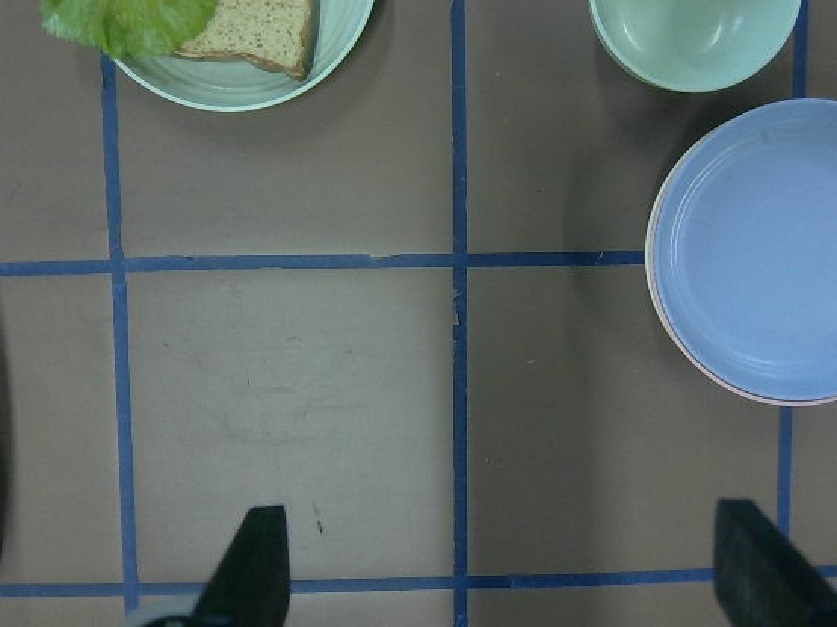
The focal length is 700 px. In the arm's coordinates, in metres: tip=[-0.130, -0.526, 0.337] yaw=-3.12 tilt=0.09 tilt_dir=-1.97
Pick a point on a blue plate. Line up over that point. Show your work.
Blue plate: pixel (786, 230)
Going straight down, the gripper lands at: (446, 331)
Error right in the image ~ 0.246 m
Error up in the image ~ 0.069 m
Image right, in the arm's axes = (cos(yaw), sin(yaw)) = (cos(-3.12), sin(-3.12)) = (-1.000, -0.022)
Image up, in the arm's axes = (-sin(yaw), cos(yaw)) = (0.022, -1.000)
Move = error right * image right + error up * image up = 0.246 * (-1.000, -0.022) + 0.069 * (0.022, -1.000) = (-0.244, -0.074) m
Goal = tip + move = (-0.130, -0.526) + (-0.244, -0.074) = (-0.374, -0.600) m
Distance to move = sqrt((-0.244)**2 + (-0.074)**2) = 0.255 m
Lined up before the move (within 0.02 m)? 0.255 >= 0.02, so no
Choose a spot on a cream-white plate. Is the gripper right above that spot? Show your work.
Cream-white plate: pixel (198, 83)
Going straight down, the gripper lands at: (446, 331)
Error right in the image ~ -0.166 m
Error up in the image ~ 0.176 m
Image right, in the arm's axes = (cos(yaw), sin(yaw)) = (cos(-3.12), sin(-3.12)) = (-1.000, -0.022)
Image up, in the arm's axes = (-sin(yaw), cos(yaw)) = (0.022, -1.000)
Move = error right * image right + error up * image up = -0.166 * (-1.000, -0.022) + 0.176 * (0.022, -1.000) = (0.170, -0.172) m
Goal = tip + move = (-0.130, -0.526) + (0.170, -0.172) = (0.040, -0.698) m
Distance to move = sqrt(0.170**2 + (-0.172)**2) = 0.242 m
Lined up (within 0.02 m)? 0.242 >= 0.02, so no
